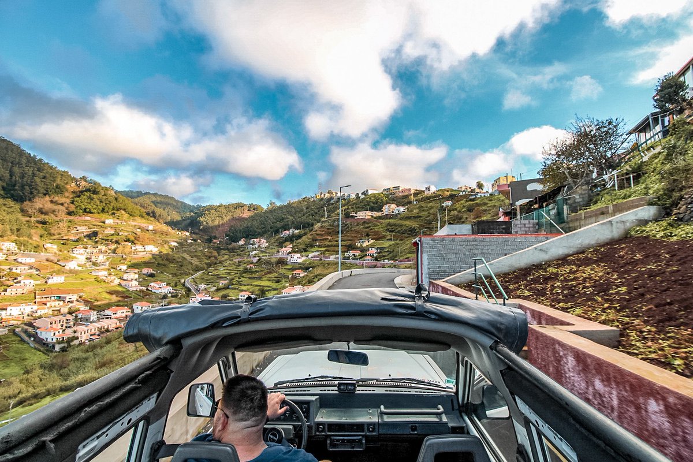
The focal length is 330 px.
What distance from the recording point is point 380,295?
201 cm

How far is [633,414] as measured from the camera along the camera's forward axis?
320 centimetres

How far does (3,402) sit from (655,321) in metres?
24.0

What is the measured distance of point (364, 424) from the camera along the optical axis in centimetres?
297

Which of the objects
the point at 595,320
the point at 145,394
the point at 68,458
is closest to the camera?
the point at 68,458

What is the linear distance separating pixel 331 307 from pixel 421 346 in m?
0.91

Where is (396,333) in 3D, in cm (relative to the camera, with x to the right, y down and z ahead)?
(35, 72, 232)

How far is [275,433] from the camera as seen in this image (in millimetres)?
2572

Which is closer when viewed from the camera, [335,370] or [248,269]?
[335,370]

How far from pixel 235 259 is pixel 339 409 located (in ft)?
154

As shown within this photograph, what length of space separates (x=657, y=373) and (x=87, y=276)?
44.7 m

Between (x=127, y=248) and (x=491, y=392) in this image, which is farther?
(x=127, y=248)

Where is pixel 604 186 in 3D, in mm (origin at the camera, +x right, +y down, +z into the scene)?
(15975, -2773, 20562)

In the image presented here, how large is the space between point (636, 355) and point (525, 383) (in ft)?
13.5

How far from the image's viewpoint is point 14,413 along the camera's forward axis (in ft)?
32.7

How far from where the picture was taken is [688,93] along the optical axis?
30078 millimetres

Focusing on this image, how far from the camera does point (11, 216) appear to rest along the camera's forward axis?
1454 inches

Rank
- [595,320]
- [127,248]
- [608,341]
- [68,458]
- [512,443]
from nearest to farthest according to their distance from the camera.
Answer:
[68,458], [512,443], [608,341], [595,320], [127,248]

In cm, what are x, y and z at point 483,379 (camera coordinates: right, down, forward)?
(107, 116, 259)

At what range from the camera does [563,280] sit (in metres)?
8.95

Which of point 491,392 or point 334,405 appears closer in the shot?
point 491,392

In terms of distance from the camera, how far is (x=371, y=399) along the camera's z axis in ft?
10.6

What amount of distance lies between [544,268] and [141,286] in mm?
37186
